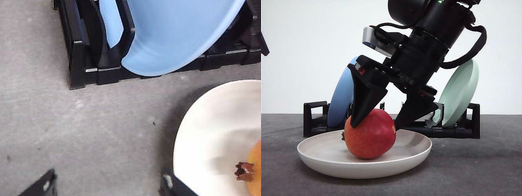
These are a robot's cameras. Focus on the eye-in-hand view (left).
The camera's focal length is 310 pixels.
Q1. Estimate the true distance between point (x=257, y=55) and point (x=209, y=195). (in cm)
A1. 17.7

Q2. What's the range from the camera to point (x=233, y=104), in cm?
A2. 34.5

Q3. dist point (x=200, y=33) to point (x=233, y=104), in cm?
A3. 12.5

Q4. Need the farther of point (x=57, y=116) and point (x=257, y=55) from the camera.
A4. point (x=257, y=55)

